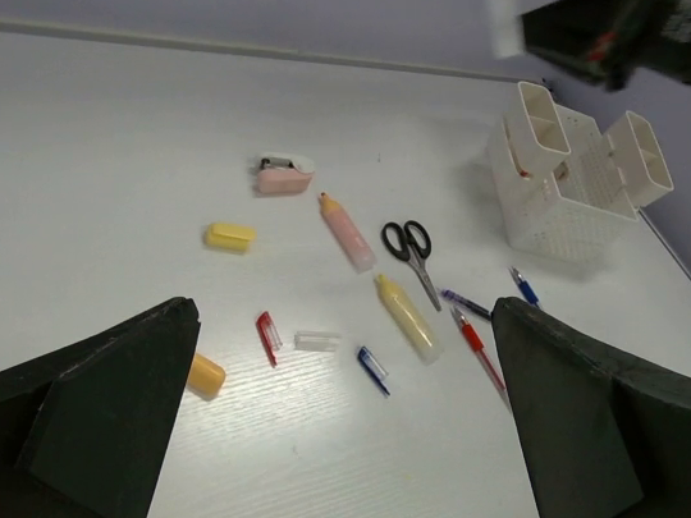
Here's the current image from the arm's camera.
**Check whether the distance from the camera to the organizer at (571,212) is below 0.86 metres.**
yes

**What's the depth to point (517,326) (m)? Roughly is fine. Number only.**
0.13

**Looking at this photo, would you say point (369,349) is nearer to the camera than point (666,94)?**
yes

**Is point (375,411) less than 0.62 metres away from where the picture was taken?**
yes

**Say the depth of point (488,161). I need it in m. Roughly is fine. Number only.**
0.72

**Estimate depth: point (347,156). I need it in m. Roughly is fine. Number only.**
0.62

